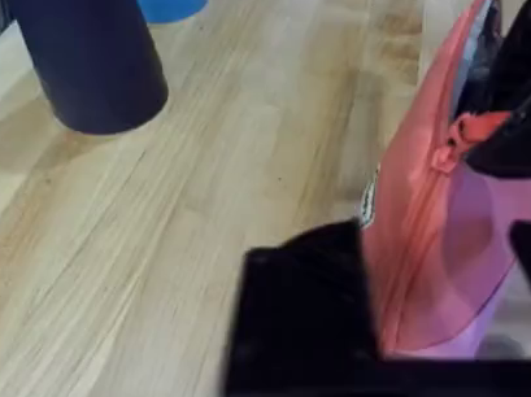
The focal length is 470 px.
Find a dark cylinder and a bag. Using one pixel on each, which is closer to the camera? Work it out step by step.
Dark cylinder: pixel (72, 1), depth ≈ 24.6 cm
Bag: pixel (442, 212), depth ≈ 20.1 cm
Comparison: 20.1 < 24.6
Answer: bag
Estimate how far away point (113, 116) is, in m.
0.300
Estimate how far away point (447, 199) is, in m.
0.201
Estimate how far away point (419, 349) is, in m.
0.217
